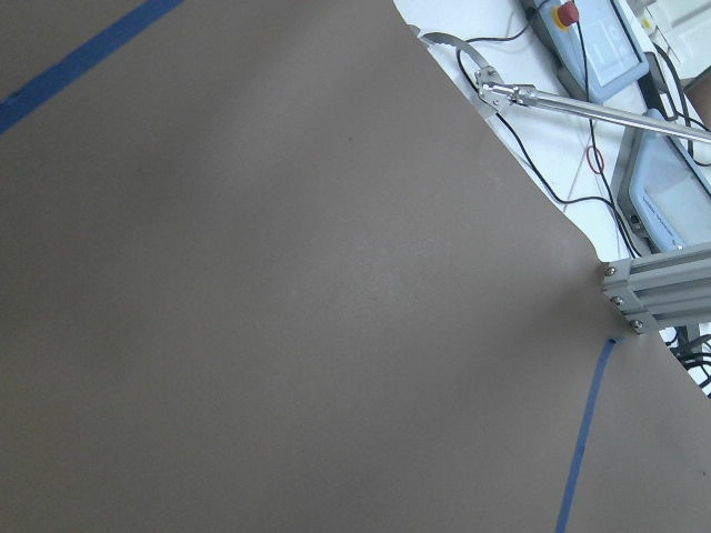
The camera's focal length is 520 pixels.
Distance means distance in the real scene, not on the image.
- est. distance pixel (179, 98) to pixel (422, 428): 232 millimetres
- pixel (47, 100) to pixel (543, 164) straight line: 565 millimetres
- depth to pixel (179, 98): 272 millimetres
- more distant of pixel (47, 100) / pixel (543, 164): Pixel (543, 164)
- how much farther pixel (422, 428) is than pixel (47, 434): 107 millimetres
